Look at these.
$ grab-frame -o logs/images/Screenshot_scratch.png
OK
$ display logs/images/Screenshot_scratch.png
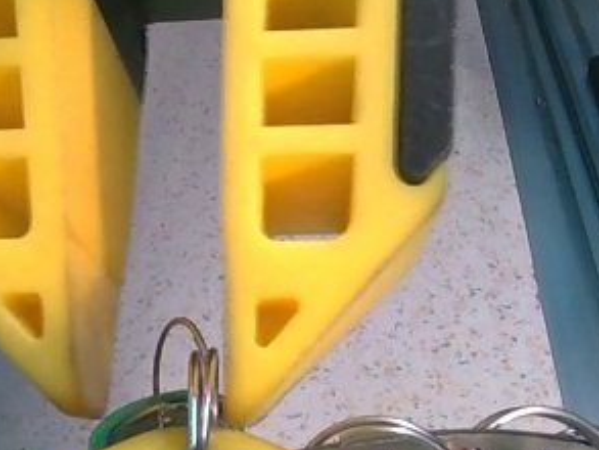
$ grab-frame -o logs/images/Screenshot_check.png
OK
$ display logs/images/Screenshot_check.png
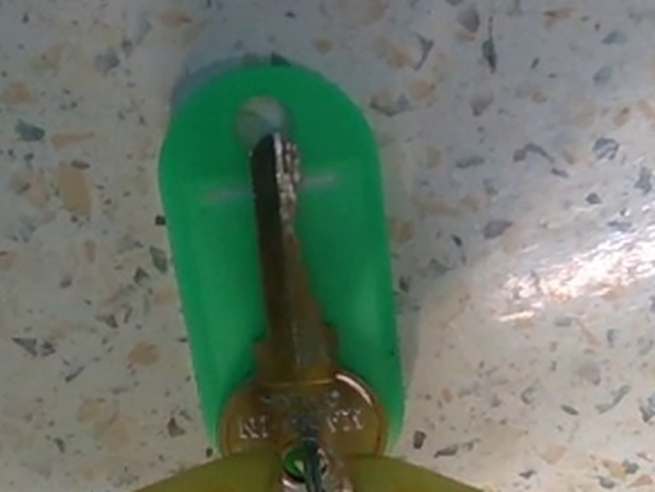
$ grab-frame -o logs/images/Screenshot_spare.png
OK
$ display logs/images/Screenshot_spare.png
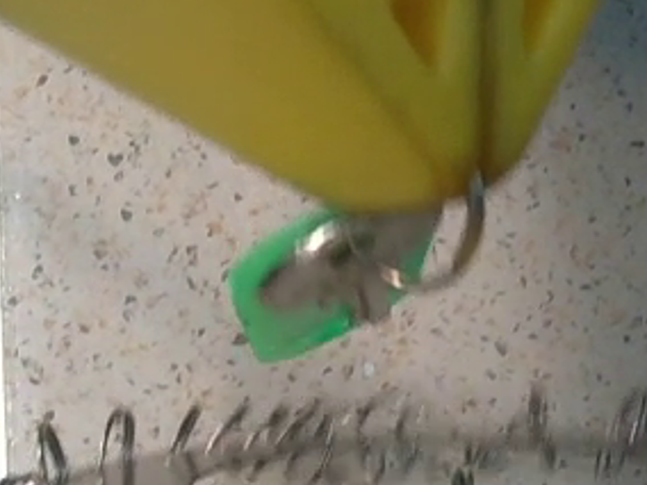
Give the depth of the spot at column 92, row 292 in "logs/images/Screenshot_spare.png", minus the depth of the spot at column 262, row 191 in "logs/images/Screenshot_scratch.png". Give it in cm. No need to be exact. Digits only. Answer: 16
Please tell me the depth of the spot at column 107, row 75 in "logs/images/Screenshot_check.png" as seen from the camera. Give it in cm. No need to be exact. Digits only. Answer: 9
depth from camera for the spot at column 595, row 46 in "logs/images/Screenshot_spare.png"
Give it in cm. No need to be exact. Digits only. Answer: 27
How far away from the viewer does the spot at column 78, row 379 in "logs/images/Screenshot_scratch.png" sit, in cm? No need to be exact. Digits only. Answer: 10
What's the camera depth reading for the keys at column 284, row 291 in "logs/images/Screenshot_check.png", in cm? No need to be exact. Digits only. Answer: 9
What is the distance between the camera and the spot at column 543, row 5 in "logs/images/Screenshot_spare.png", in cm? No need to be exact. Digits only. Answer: 6
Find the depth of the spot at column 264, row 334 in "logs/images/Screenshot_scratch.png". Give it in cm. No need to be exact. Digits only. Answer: 9
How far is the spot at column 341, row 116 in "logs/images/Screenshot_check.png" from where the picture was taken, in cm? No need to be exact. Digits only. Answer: 9
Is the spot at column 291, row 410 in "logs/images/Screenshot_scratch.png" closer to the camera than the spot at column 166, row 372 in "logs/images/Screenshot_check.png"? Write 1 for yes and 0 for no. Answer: 0
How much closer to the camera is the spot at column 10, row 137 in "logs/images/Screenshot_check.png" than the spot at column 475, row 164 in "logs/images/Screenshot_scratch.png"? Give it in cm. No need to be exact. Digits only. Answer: 38
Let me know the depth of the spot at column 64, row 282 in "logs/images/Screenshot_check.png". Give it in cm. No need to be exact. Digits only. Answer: 9
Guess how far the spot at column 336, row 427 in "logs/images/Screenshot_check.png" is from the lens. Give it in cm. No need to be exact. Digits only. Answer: 10
